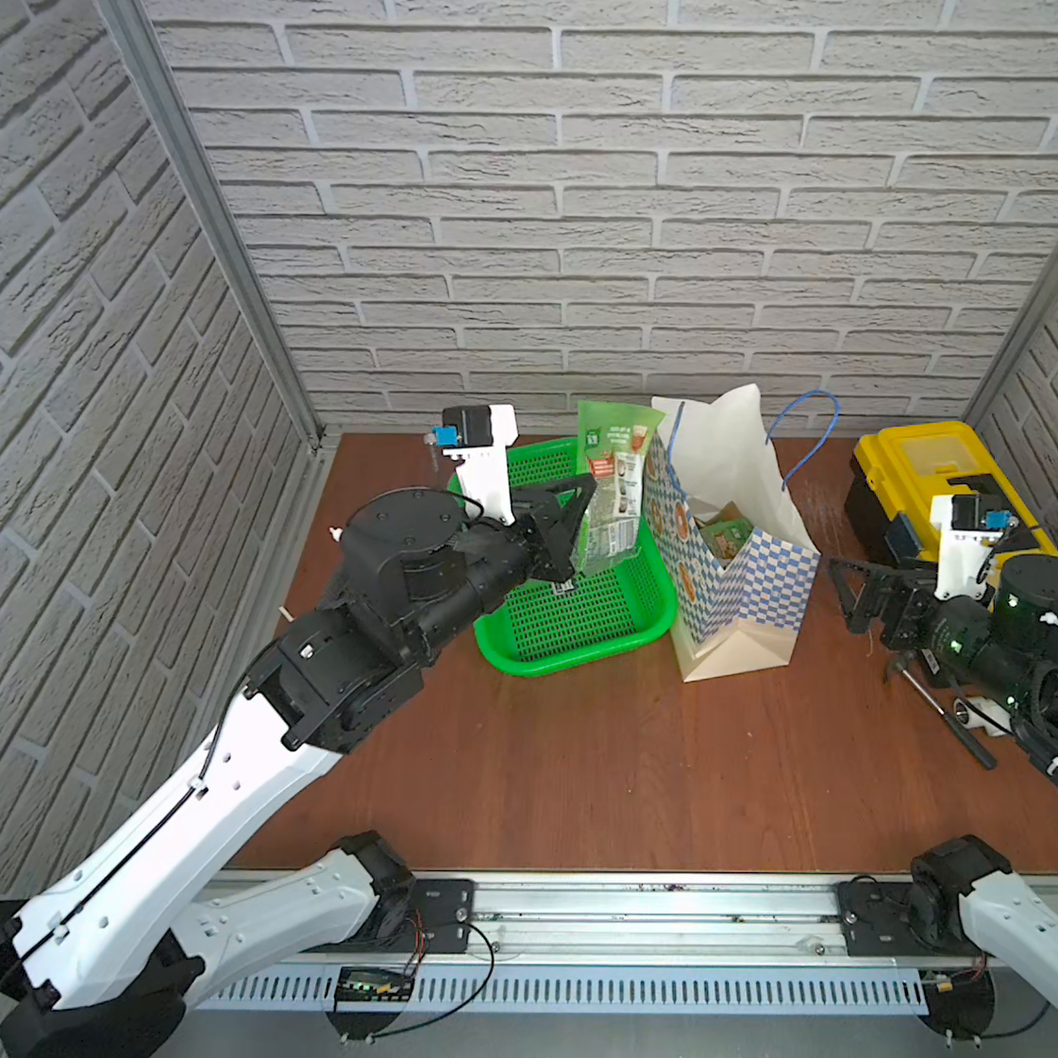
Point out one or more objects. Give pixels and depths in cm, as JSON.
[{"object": "small hammer black handle", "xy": [900, 661], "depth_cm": 94.5}]
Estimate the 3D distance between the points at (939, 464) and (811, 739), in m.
0.42
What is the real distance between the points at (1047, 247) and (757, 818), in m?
0.89
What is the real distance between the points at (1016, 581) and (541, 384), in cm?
84.6
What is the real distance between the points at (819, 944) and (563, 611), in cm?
50.1
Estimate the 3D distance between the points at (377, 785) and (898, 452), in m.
0.82
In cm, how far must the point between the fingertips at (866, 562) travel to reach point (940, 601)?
10.7
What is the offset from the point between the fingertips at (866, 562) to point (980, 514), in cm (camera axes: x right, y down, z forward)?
4.6, -5.1, -12.3
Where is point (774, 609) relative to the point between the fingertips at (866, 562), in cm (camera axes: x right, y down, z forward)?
-5.3, 7.2, 16.1
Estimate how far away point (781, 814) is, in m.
0.83
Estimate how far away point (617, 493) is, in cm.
64.2
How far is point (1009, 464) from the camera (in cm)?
113.2
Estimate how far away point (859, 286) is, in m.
1.04
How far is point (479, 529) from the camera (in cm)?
52.9
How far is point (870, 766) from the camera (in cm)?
86.9
